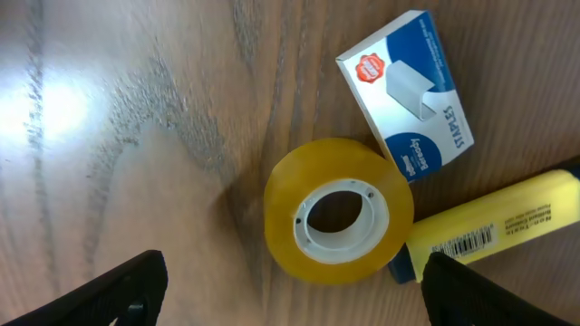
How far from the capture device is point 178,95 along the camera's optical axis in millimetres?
101

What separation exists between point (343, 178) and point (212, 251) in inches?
2.57

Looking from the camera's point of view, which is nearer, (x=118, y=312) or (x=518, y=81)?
(x=118, y=312)

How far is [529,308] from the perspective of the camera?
0.200ft

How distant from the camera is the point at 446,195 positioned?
12.9cm

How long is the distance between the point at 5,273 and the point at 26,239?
1.9 centimetres

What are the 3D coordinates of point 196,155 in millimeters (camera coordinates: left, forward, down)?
(36, 109, -3)

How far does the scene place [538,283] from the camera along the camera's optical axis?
0.157m

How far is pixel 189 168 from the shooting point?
11.1 centimetres

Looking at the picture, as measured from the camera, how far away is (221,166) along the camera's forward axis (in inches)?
4.41

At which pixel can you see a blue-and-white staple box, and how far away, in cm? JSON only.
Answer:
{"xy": [408, 91], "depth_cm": 9.6}

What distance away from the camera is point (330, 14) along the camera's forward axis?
0.324 feet

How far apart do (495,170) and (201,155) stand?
0.125 meters

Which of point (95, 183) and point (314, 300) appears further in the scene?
point (314, 300)

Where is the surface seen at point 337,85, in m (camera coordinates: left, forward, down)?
(-0.016, 0.107, -0.028)

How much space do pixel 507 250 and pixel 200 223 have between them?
5.85 inches

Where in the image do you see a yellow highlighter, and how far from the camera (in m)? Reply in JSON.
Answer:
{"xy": [497, 225], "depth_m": 0.120}

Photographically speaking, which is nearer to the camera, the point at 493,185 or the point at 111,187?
the point at 111,187

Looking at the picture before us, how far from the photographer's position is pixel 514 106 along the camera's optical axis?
11.9 cm
